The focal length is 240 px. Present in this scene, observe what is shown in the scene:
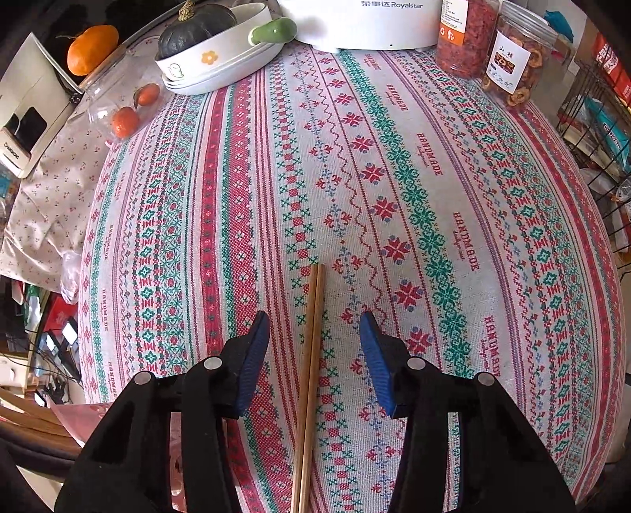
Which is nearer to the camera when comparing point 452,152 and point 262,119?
point 452,152

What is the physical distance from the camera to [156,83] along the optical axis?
0.759 ft

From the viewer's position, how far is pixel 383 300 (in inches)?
5.21

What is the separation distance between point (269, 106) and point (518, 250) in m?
0.237

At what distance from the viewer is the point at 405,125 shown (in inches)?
6.44

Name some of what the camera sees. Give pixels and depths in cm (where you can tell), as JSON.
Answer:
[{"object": "dark squash", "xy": [196, 28]}, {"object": "patterned tablecloth", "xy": [434, 220], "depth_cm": 14.0}]

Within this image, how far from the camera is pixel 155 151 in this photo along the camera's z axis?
20.9cm

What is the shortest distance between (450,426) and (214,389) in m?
0.130

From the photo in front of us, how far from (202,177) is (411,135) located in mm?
171

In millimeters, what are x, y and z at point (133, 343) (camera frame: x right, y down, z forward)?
(-151, 71, 152)

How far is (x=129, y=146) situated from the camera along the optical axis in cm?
22.8

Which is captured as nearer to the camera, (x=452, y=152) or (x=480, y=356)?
(x=480, y=356)

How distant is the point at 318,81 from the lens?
195mm

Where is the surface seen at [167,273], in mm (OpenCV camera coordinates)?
(-113, 12, 162)

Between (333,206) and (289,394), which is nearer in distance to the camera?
(289,394)

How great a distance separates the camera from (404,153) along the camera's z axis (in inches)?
6.18

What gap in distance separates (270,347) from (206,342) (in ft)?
0.154

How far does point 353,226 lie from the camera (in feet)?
0.486
